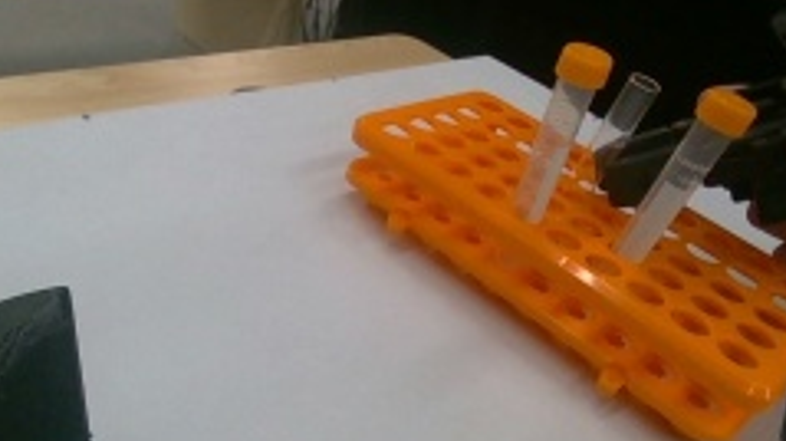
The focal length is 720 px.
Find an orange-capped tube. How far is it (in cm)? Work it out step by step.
Pixel: (725, 110)
Endpoints: (626, 259), (736, 95)
Apparent span = sqrt((736 - 626)^2 + (259 - 95)^2) = 197 px
True span: about 8.3 cm
Depth = focal length * true span / apparent span = 720 * 8.3 / 197 = 30.3 cm
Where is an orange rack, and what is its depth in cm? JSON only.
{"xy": [679, 324], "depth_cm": 31.3}
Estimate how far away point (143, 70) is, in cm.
53.5
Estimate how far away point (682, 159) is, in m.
0.302
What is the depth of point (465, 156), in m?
0.384
